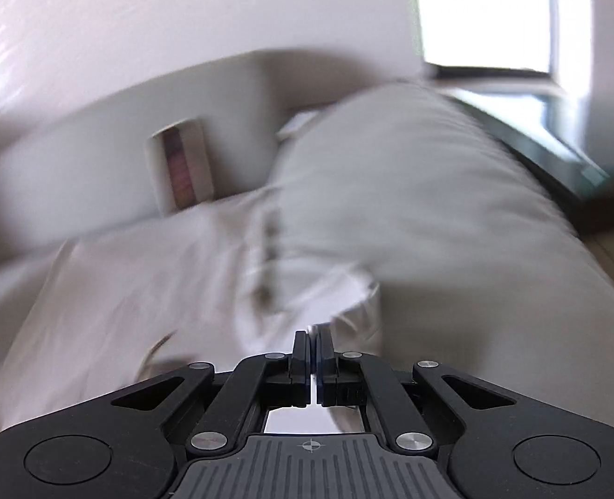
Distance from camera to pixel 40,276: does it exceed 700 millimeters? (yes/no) No
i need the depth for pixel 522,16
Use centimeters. In this image, the depth of pixel 522,16 is roughly 64.8 centimeters.
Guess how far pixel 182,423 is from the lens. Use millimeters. The depth of pixel 182,423 is 67 millimeters.
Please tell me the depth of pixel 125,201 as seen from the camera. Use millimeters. The estimated depth of pixel 125,201 from the camera is 556 millimeters.
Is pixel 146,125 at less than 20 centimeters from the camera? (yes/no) No
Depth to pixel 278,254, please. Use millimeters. Pixel 278,254 appears at a camera distance of 363 millimeters.
